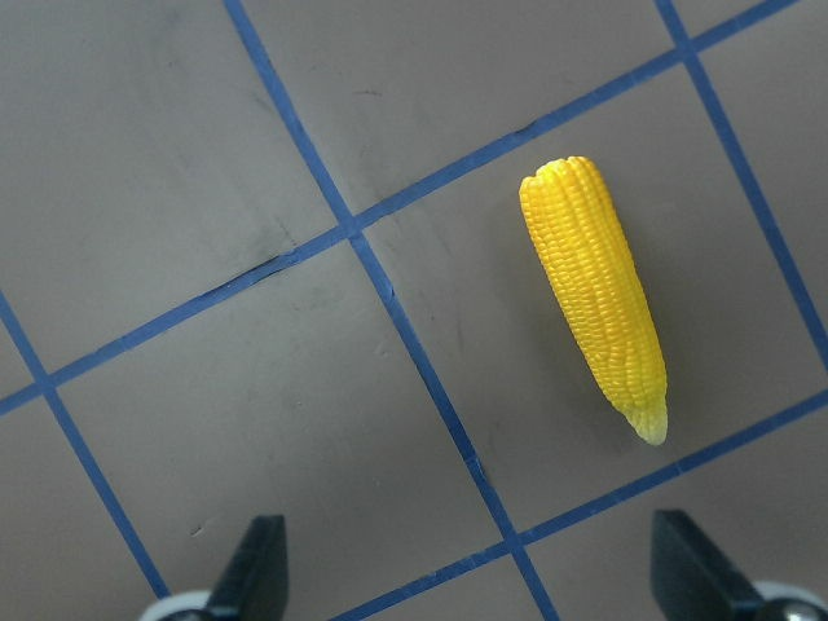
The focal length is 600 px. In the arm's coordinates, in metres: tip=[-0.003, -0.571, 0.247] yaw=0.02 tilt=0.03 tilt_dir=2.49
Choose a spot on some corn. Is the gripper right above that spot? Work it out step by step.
Corn: pixel (573, 225)
Spot straight below the gripper: (443, 366)
Gap right in the image ≈ 0.074 m
Gap up in the image ≈ 0.091 m
Image right, in the arm's axes = (cos(yaw), sin(yaw)) = (cos(0.02), sin(0.02)) = (1.000, 0.020)
Image up, in the arm's axes = (-sin(yaw), cos(yaw)) = (-0.020, 1.000)
Move = gap right × image right + gap up × image up = 0.074 × (1.000, 0.020) + 0.091 × (-0.020, 1.000) = (0.072, 0.092) m
Goal = tip + move = (-0.003, -0.571) + (0.072, 0.092) = (0.069, -0.479) m
Distance to move = √(0.072² + 0.092²) = 0.117 m
Lined up (within 0.02 m)? 0.117 ≥ 0.02, so no
